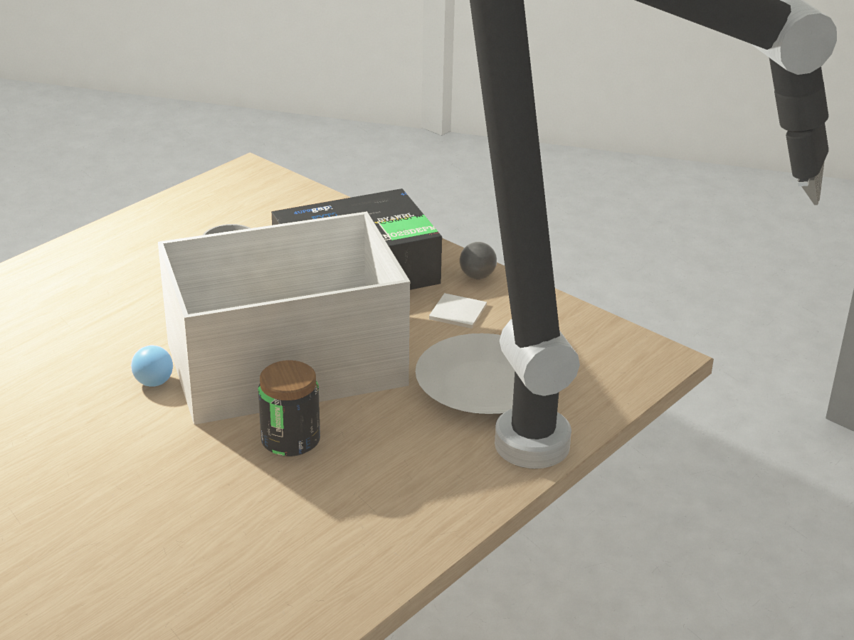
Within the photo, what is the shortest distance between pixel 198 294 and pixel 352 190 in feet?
7.23

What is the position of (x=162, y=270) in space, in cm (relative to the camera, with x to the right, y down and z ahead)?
(-36.4, -6.8, 192.8)

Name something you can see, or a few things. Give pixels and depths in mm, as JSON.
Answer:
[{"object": "plate", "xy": [468, 374], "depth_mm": 1963}]

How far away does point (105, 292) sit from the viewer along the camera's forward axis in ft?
7.00

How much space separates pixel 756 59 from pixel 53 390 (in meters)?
2.81

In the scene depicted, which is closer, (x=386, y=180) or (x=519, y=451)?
(x=519, y=451)

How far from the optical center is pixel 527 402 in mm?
1764

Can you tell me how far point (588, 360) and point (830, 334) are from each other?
1.74 m

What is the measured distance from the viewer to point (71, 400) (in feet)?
6.25

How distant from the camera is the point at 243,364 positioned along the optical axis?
72.30 inches

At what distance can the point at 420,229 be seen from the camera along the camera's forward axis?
2.14 metres

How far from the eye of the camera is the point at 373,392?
193.1 cm

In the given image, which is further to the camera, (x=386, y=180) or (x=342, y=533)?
(x=386, y=180)

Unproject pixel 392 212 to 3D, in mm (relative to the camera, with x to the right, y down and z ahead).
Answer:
(-54, -167, 2182)

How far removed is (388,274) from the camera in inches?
76.01

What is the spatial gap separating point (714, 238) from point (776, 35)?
2.38m

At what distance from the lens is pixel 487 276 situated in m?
2.17

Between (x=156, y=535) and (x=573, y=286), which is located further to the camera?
(x=573, y=286)
